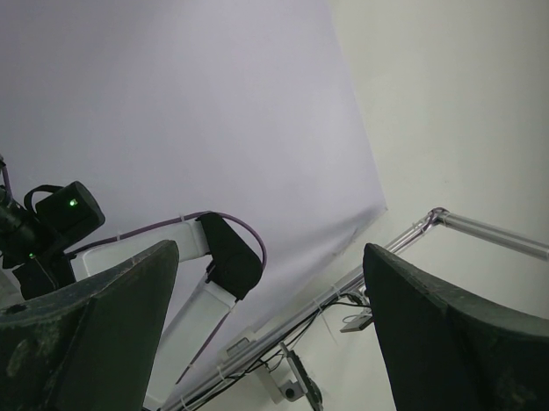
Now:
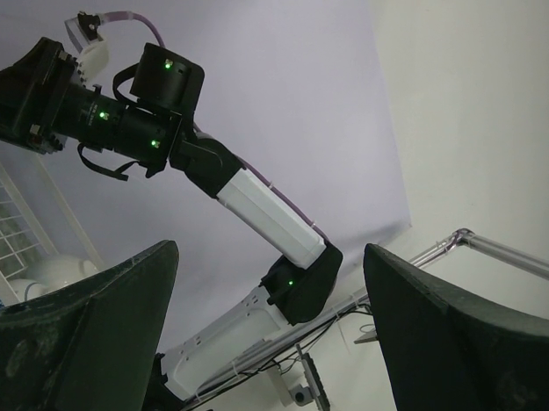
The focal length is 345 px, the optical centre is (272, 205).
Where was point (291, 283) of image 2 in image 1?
moved
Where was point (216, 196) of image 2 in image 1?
moved
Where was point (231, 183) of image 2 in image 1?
moved
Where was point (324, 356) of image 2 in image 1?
[311, 349]
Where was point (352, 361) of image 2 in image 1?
[340, 350]
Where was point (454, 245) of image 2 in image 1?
[430, 225]
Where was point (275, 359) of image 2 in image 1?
[261, 359]
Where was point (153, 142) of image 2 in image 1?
moved
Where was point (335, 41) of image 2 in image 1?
[293, 28]
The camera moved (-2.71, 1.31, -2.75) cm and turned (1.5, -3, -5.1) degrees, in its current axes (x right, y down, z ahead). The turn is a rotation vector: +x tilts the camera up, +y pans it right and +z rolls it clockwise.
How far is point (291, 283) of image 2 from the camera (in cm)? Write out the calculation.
Match in image 1: it moved, so can't triangulate
Estimated depth: about 49.6 cm
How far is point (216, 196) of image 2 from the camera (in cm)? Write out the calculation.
Match in image 1: it moved, so can't triangulate
Estimated depth: about 42.4 cm
